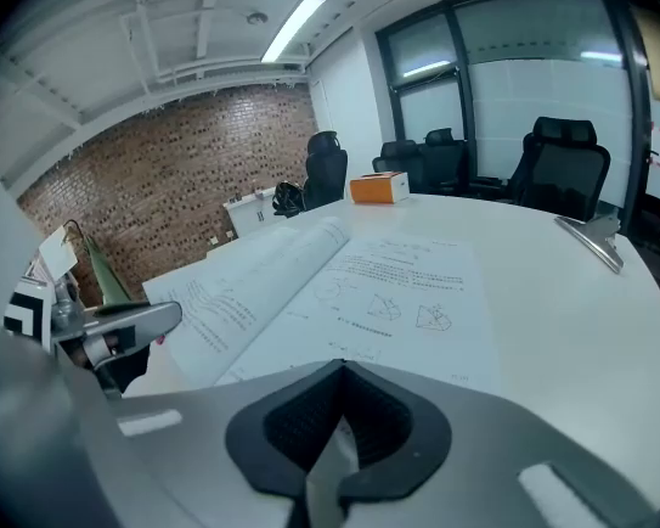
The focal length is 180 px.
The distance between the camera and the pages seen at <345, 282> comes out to 188 millimeters.
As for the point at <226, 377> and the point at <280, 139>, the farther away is the point at <280, 139>.
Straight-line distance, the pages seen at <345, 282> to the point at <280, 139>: 3049 millimeters.
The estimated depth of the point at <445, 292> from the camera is 143 millimeters.
